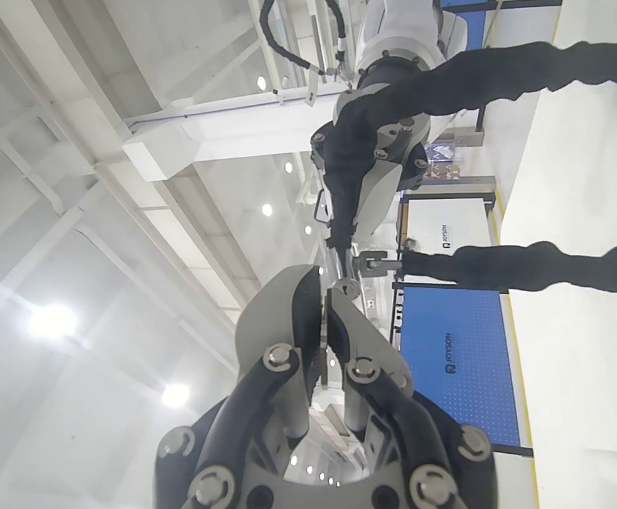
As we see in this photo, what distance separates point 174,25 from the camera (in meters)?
4.068

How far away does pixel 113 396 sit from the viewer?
3.590 m

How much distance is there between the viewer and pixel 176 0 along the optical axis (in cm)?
403.0

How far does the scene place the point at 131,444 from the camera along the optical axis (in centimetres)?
364.6

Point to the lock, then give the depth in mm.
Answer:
(555, 270), 134 mm

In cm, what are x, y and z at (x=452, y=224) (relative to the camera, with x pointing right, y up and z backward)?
(163.7, 34.5, -337.1)

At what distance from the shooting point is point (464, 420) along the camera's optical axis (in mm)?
2158

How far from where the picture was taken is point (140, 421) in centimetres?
378.3

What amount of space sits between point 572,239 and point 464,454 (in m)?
0.442

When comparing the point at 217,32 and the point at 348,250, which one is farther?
the point at 217,32

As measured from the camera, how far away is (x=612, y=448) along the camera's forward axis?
22.9 cm

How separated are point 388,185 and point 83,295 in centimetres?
432.8

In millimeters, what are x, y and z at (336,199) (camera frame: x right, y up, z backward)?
(17, 32, -182)

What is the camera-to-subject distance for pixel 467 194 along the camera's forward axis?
351.5 centimetres

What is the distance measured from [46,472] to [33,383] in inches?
39.09

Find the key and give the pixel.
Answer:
(324, 336)

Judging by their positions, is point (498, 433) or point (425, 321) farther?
point (425, 321)

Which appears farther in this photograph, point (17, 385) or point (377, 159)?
point (17, 385)

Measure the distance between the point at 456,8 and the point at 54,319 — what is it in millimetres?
4623
